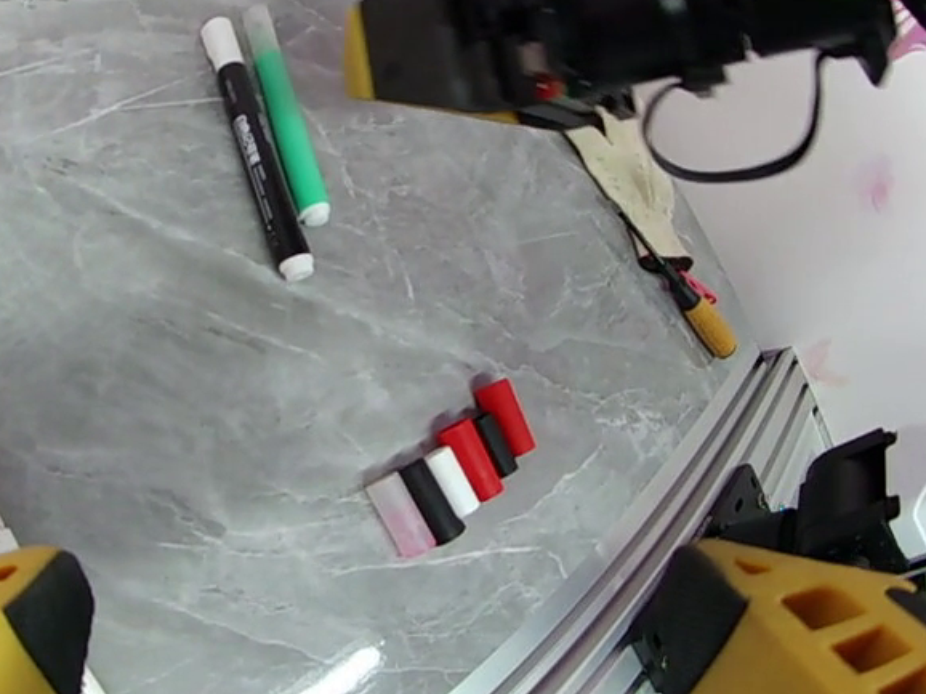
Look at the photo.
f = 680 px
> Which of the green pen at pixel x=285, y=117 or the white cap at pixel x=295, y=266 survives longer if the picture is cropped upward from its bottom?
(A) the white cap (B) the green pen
(B) the green pen
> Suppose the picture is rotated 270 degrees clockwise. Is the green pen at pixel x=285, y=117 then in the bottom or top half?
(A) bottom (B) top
(A) bottom
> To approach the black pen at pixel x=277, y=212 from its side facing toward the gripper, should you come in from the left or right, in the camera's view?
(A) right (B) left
(A) right
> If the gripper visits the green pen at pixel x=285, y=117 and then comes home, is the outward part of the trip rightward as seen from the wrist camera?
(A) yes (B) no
(B) no
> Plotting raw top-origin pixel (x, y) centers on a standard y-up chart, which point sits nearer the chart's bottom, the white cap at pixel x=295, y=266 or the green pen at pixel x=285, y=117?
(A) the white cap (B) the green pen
(B) the green pen
